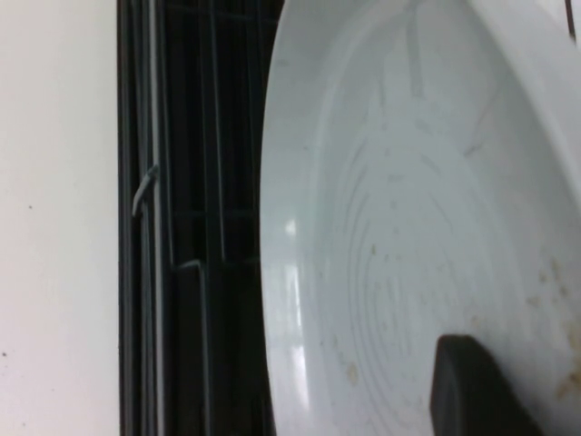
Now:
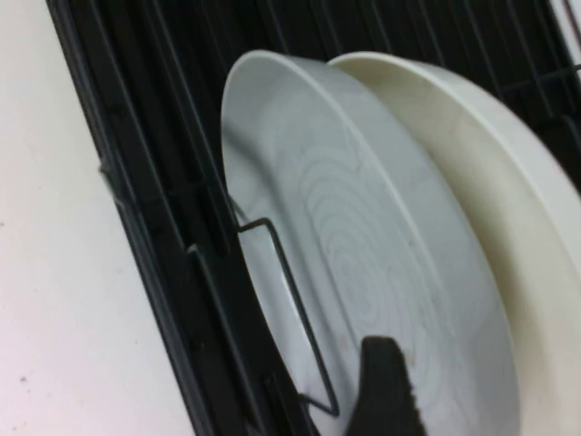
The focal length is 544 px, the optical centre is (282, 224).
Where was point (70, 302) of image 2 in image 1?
[57, 293]
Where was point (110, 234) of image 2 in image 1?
[112, 241]
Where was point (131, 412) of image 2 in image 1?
[81, 413]
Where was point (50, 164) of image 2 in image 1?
[79, 164]
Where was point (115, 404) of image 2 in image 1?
[69, 401]
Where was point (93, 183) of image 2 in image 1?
[112, 191]
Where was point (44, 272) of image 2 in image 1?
[43, 259]
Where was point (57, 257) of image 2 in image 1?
[59, 248]
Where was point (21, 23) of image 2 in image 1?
[91, 37]
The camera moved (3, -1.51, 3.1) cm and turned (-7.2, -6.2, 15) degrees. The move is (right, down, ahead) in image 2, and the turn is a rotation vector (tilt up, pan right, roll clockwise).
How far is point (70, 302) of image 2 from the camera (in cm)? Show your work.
In image 1: (57, 293)
Lens distortion: small
Corrected for the turn = (57, 293) rotated by (7.2, 6.2, -15) degrees = (140, 269)
Parallax in x = 140 - 70 = 70 px
Pixels from centre = 140 - 282 = -142 px
Depth = (focal length * move right - pixels from centre * move ahead) / parallax = (544 * 3 - (-142) * 3.1) / 70 = (1632 - (-440.2)) / 70 = 2072.2 / 70 = 29.6 cm
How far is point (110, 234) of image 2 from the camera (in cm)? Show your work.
In image 1: (112, 241)
Lens distortion: small
Corrected for the turn = (112, 241) rotated by (7.2, 6.2, -15) degrees = (175, 208)
Parallax in x = 175 - 110 = 65 px
Pixels from centre = 175 - 282 = -107 px
Depth = (focal length * move right - pixels from centre * move ahead) / parallax = (544 * 3 - (-107) * 3.1) / 65 = (1632 - (-331.7)) / 65 = 1963.7 / 65 = 30.2 cm
